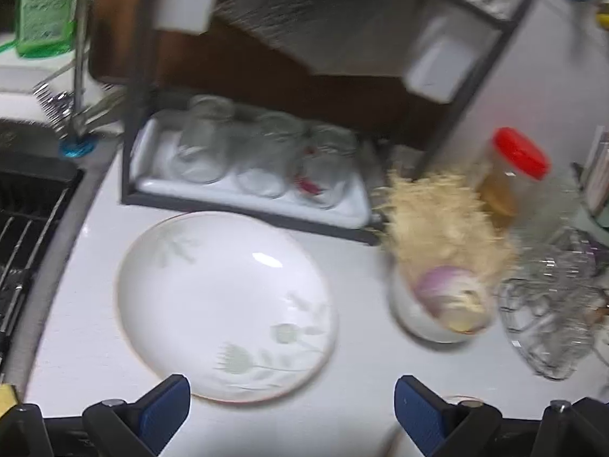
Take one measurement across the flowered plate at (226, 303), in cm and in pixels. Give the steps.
True size ~ 19.1 cm
Edge pixels: (120, 265), (332, 351)
Apparent size = sqrt((332 - 120)**2 + (351 - 265)**2) = 229 px
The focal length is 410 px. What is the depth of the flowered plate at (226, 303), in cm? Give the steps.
Depth = focal length * true size / apparent size = 410 * 19.1 / 229 = 34.2 cm
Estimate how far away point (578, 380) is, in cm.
48.9
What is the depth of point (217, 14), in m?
0.257
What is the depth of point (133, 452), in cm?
7.4
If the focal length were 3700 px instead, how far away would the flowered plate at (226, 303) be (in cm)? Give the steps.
Depth = focal length * true size / apparent size = 3700 * 19.1 / 229 = 308.6 cm
